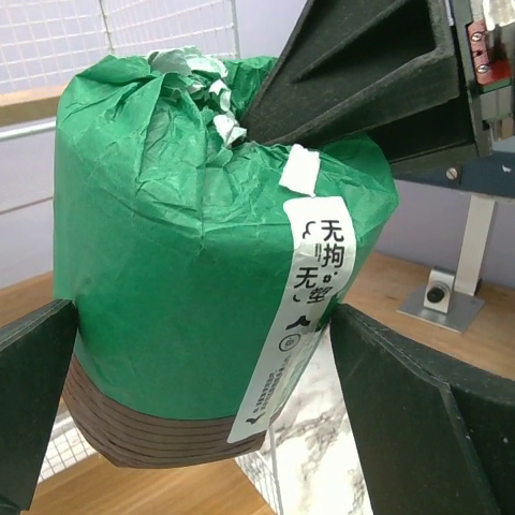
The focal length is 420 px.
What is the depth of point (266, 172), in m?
0.113
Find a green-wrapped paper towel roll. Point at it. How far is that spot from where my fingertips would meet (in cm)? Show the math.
Where the fingertips would meet: pixel (203, 315), depth ≈ 14.9 cm
Green-wrapped paper towel roll: pixel (181, 268), depth ≈ 10.1 cm
Ahead = object depth - fingertip depth = 10.1 - 14.9 = -4.8 cm
Right of the fingertips ≈ -0.3 cm
Down from the fingertips ≈ -1.7 cm
Distance = √(ahead² + right² + down²) = √((-4.8)² + (-0.3)² + (-1.7)²) = 5.1 cm
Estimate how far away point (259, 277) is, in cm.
10.4
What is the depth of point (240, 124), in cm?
15.1
